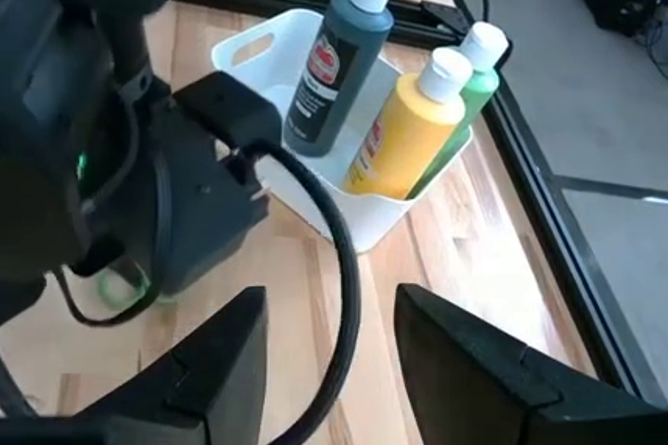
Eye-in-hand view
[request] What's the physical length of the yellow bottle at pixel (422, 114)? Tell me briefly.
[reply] Measured end to end, the yellow bottle at pixel (422, 114) is approximately 104mm.
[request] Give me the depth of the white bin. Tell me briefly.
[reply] Looking through the camera, the white bin is about 473mm away.
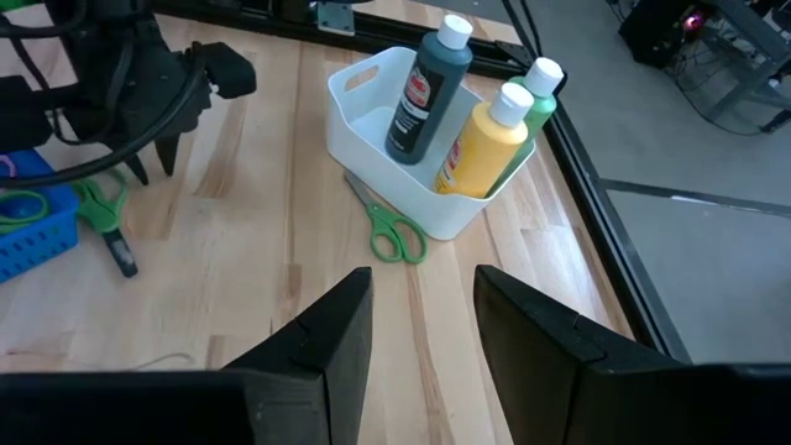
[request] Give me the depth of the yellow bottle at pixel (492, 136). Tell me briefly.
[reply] Looking through the camera, the yellow bottle at pixel (492, 136) is about 308mm away.
